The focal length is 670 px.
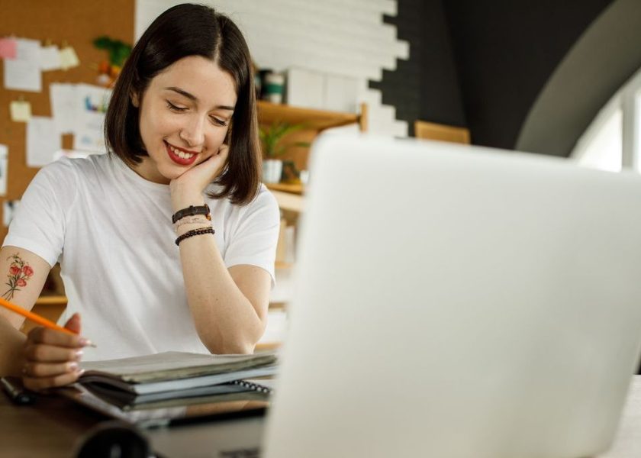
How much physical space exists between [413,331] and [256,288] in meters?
0.86

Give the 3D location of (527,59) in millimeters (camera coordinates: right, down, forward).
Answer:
(1213, -990, 3941)

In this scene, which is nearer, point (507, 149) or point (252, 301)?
point (252, 301)

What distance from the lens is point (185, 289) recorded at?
52.9 inches

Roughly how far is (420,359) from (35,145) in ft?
9.87

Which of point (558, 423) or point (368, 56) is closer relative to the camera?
point (558, 423)

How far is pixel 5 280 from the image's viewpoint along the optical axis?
116 cm

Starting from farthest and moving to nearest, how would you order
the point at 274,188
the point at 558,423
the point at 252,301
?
1. the point at 274,188
2. the point at 252,301
3. the point at 558,423

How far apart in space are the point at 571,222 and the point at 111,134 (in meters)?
1.12

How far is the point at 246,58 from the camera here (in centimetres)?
139

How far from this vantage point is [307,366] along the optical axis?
43 cm

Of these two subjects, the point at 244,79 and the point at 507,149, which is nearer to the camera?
the point at 244,79

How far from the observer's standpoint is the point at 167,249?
1365mm

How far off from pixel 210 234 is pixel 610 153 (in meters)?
3.37

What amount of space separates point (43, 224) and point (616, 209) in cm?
104

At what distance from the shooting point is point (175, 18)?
1318 millimetres

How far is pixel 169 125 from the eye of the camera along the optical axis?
1.30 meters

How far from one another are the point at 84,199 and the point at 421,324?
105 cm

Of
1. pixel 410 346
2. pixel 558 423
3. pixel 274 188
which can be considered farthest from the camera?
pixel 274 188

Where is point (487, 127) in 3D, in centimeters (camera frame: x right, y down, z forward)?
(106, -64, 425)

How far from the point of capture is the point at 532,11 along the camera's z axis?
3.86 meters

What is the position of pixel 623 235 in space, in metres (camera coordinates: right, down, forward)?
(0.25, 0.01, 0.54)

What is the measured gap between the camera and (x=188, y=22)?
1311 millimetres
